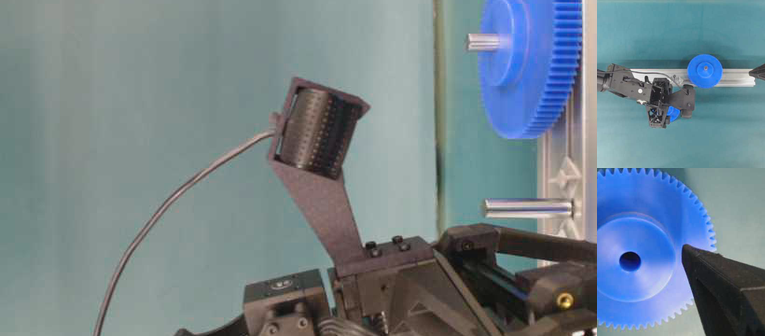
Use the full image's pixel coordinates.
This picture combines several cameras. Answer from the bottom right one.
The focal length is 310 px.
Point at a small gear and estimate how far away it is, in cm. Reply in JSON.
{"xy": [629, 262], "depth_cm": 17.9}
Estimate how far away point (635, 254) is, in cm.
18.0
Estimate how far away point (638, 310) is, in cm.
19.3
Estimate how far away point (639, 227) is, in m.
0.168
